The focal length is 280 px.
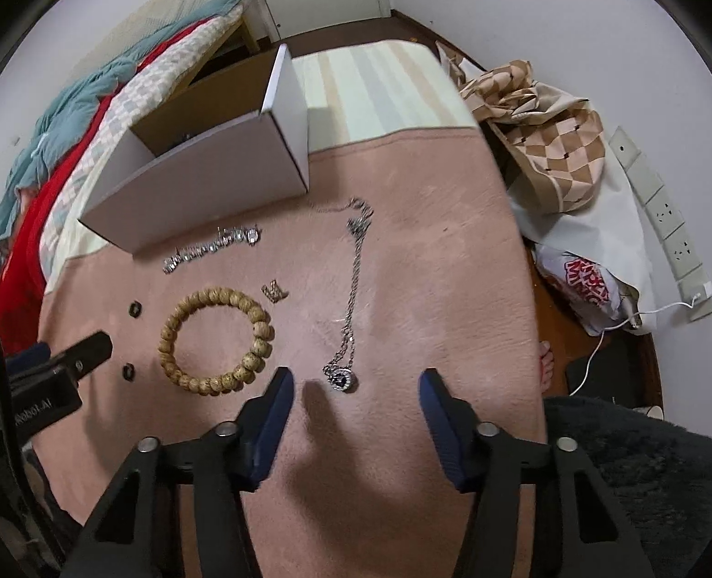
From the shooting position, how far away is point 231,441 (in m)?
0.068

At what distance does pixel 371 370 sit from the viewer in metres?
0.133

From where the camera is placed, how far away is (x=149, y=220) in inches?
6.57

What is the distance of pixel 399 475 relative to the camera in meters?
0.111

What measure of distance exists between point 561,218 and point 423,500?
0.579 m

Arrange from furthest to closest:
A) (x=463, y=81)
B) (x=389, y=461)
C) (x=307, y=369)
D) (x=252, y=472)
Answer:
(x=463, y=81) > (x=307, y=369) > (x=389, y=461) > (x=252, y=472)

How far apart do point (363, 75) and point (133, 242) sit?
0.270 m

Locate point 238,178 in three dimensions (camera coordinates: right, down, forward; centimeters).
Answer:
(-7.2, -6.8, 15.4)

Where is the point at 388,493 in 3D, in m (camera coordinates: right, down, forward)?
(0.015, 0.097, 0.109)

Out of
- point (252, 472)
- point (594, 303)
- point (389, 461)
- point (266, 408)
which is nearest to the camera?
point (252, 472)

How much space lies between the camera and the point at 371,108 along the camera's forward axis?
0.206 metres

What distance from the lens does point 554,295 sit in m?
0.539

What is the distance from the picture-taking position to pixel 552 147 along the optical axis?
1.464 ft

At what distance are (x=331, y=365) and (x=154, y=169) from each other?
15.5 cm

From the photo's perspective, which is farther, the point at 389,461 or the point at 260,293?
the point at 260,293

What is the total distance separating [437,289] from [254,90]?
0.743 feet

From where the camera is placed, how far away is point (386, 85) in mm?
217

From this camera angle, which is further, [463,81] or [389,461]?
[463,81]

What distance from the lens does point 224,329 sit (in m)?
0.154

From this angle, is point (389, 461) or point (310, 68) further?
point (310, 68)

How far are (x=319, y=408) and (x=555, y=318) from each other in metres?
0.611

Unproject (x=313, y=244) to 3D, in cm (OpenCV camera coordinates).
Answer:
(-2.5, -2.6, 16.4)

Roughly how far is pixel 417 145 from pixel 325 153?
0.068 meters
